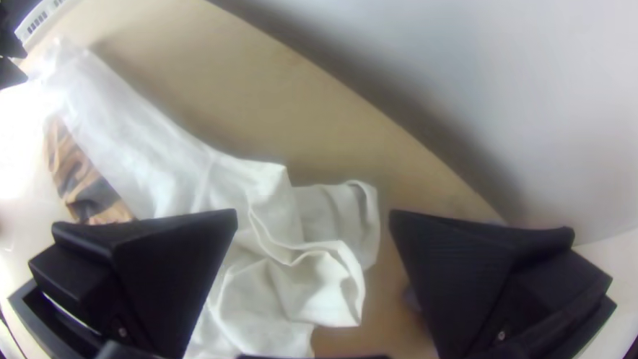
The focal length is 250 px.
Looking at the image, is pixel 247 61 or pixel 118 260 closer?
pixel 118 260

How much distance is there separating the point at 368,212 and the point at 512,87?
347mm

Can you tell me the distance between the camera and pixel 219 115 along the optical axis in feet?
0.86

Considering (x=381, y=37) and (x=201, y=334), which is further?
(x=381, y=37)

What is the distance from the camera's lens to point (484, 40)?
0.911 ft

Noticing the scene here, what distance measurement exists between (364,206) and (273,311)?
0.391ft

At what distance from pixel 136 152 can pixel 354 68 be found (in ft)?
1.47

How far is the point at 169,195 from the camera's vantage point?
22.7 cm

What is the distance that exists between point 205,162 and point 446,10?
40.1 centimetres

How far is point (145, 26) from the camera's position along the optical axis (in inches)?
10.74

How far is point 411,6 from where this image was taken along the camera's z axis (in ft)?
1.02

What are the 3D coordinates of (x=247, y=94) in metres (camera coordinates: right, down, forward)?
(-0.086, -0.101, 0.276)

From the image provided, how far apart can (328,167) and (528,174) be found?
464 millimetres

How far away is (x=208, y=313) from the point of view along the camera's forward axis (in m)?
0.18

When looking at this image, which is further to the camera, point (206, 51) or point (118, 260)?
point (206, 51)

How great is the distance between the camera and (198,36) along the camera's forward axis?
11.23 inches

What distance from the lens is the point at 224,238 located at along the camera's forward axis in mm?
96

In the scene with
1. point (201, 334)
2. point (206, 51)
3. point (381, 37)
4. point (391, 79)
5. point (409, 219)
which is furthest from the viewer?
point (391, 79)

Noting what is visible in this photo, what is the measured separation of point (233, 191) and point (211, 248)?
14.7 centimetres

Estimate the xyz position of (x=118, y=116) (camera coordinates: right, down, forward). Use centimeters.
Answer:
(-25.7, -7.2, 23.2)

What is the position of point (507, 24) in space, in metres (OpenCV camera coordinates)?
(0.282, -0.216, 0.229)

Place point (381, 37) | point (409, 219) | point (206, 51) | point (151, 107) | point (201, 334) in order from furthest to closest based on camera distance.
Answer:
1. point (381, 37)
2. point (206, 51)
3. point (151, 107)
4. point (201, 334)
5. point (409, 219)

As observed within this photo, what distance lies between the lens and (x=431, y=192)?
29.1 cm
